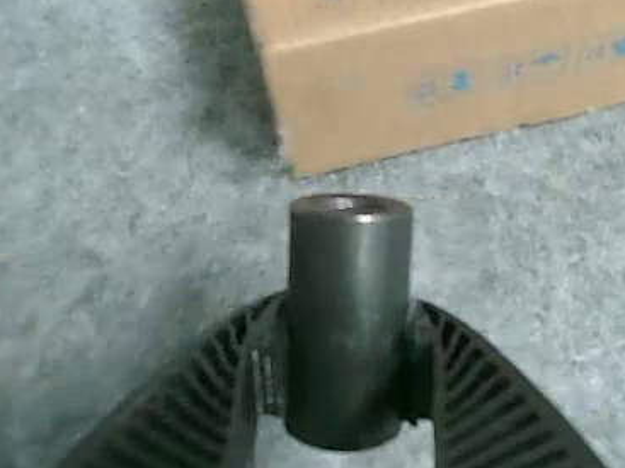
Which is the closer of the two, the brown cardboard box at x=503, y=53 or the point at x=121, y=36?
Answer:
It looks like the brown cardboard box at x=503, y=53 is nearer.
